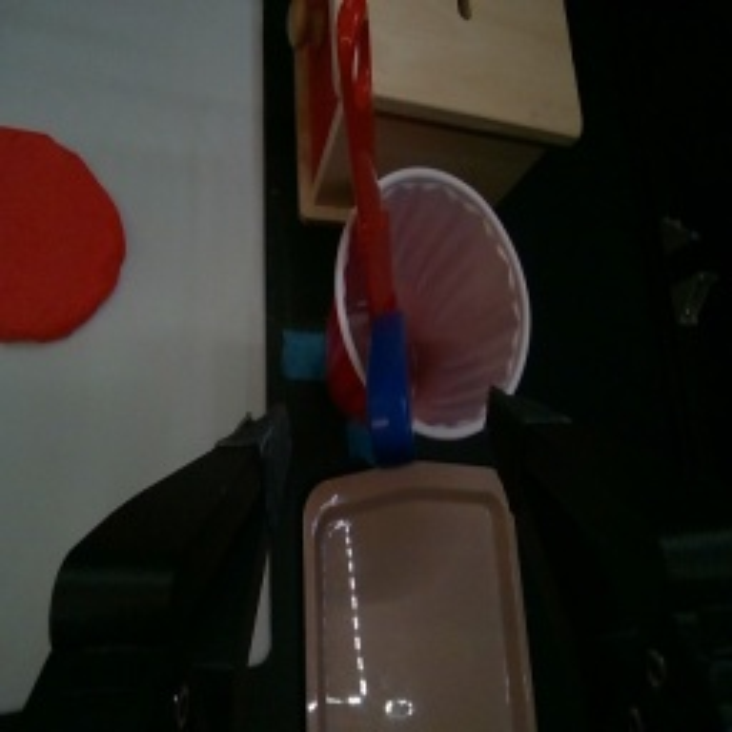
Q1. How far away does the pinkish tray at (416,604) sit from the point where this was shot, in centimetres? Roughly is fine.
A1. Estimated at 25 centimetres.

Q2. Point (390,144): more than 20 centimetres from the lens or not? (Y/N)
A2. Y

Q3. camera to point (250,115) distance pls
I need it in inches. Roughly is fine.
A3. 11 inches or so.

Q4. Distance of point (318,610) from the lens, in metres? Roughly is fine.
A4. Depth: 0.23 metres.

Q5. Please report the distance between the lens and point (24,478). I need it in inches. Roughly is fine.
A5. Its depth is about 8 inches.

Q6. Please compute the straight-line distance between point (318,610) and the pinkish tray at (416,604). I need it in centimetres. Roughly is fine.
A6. Estimated: 6 centimetres.

